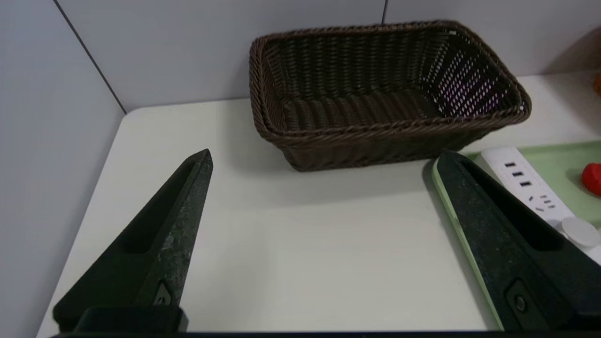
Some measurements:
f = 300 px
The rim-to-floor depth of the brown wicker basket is 9.4 cm.
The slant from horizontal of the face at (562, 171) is 1 deg.
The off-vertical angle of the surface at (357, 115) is 89 deg.
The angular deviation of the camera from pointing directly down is 38 deg.
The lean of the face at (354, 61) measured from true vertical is 7 deg.
